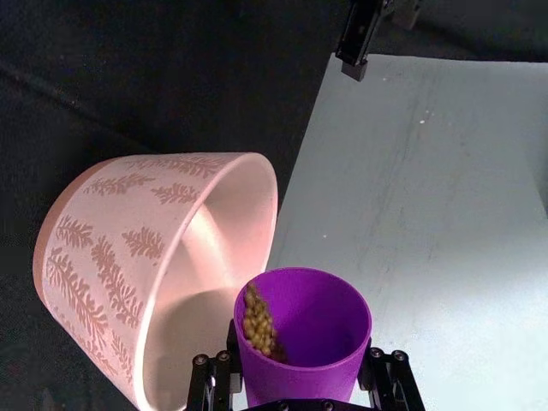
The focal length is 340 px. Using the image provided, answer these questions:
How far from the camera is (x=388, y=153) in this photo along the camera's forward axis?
77.7 centimetres

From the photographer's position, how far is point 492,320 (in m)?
0.68

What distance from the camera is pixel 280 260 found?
799 mm

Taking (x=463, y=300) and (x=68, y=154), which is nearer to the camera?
(x=68, y=154)

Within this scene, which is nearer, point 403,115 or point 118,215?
point 118,215

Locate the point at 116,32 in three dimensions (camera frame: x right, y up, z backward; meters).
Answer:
(-0.073, 0.081, -0.156)

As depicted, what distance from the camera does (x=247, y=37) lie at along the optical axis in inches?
10.93

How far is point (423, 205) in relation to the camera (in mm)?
744

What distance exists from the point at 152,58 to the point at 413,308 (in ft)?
2.34

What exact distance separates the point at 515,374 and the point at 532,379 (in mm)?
28

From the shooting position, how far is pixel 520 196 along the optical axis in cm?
70.3

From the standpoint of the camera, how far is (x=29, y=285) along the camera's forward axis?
0.15 m

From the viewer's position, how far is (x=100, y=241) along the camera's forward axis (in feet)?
0.42

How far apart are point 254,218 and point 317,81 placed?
0.34 metres

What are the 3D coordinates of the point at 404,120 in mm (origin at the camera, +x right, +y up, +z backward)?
(305, 200, -780)

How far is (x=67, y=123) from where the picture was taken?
0.482 feet

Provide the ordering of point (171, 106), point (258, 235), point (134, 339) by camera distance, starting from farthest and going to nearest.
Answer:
point (258, 235) → point (171, 106) → point (134, 339)

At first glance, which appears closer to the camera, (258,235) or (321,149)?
(258,235)

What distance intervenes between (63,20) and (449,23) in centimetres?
77.0

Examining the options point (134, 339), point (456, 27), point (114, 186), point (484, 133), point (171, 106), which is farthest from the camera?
point (484, 133)

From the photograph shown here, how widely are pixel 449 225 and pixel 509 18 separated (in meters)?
0.42

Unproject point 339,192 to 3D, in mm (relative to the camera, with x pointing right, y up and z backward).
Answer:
(154, 32, -789)
